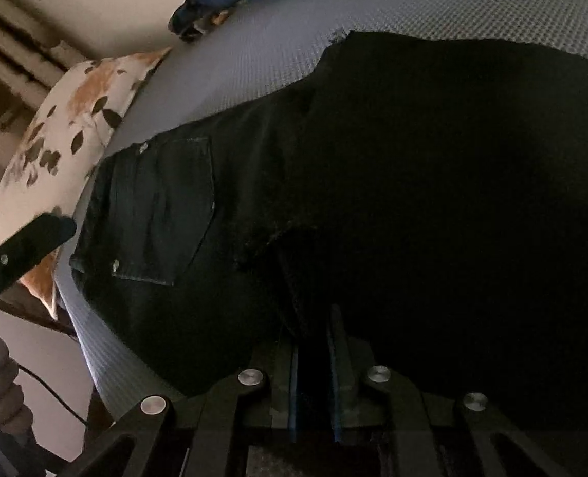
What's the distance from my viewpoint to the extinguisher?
No extinguisher in view.
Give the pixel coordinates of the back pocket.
(167,207)
